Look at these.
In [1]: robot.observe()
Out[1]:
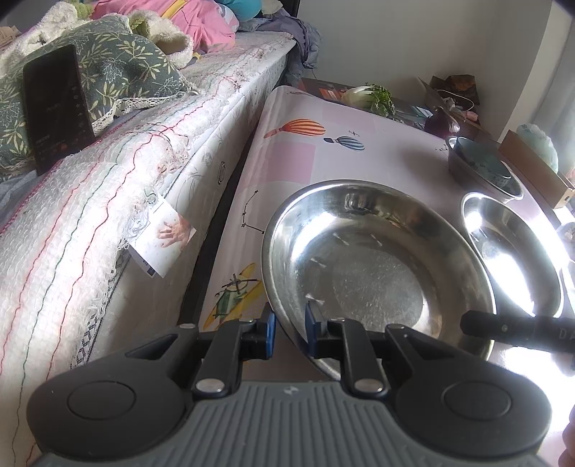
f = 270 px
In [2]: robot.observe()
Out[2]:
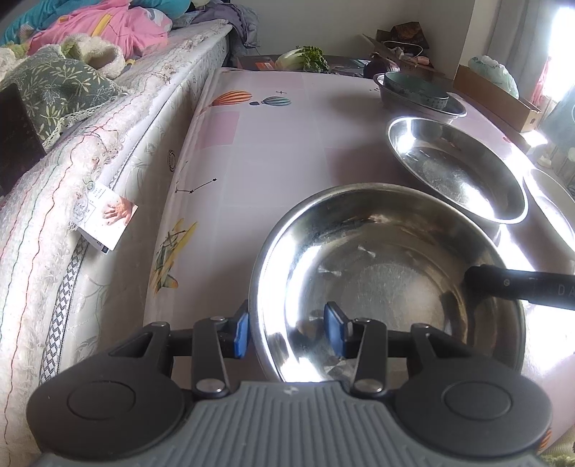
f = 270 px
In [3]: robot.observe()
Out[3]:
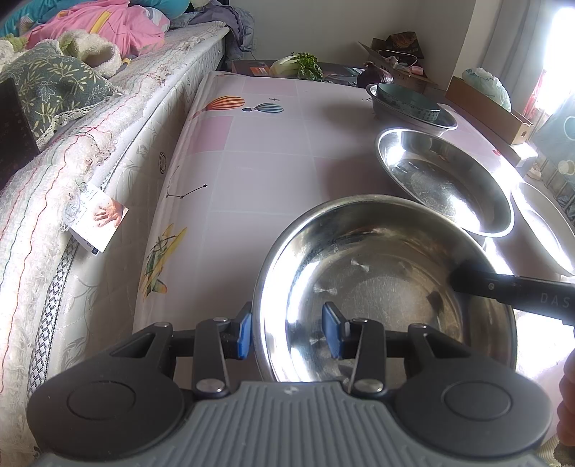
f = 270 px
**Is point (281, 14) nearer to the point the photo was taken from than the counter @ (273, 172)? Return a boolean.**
False

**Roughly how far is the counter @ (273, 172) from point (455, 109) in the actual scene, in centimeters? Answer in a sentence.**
The distance of the counter @ (273, 172) from point (455, 109) is about 112.3 centimetres.

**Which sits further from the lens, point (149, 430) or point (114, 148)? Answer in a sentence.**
In this photo, of point (114, 148) and point (149, 430), the more distant one is point (114, 148).

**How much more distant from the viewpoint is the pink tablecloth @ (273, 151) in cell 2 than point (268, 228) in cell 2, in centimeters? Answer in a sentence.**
Subtracting the depth of point (268, 228) in cell 2 from that of the pink tablecloth @ (273, 151) in cell 2 gives 6.7 centimetres.

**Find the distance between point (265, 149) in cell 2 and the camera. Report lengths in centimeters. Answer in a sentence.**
The estimated depth of point (265, 149) in cell 2 from the camera is 28.7 centimetres.

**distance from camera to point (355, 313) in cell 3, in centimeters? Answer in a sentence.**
Point (355, 313) in cell 3 lies at roughly 17.1 centimetres from the camera.

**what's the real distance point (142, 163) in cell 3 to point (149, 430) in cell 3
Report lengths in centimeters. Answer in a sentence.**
Point (142, 163) in cell 3 and point (149, 430) in cell 3 are 43.0 centimetres apart.

